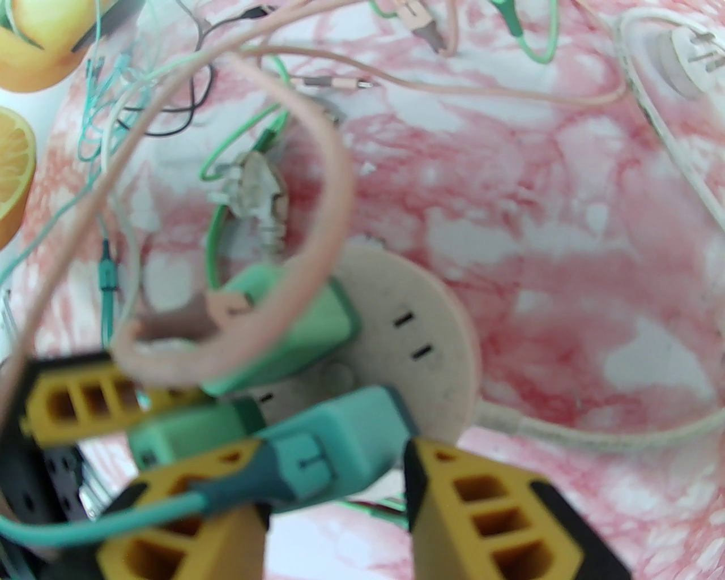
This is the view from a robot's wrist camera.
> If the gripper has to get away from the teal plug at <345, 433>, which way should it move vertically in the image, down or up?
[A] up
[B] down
B
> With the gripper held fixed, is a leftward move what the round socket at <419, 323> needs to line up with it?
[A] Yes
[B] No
A
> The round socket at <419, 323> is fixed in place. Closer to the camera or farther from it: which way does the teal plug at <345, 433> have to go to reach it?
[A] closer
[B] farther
B
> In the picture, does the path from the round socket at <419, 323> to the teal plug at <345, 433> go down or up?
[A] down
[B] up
A
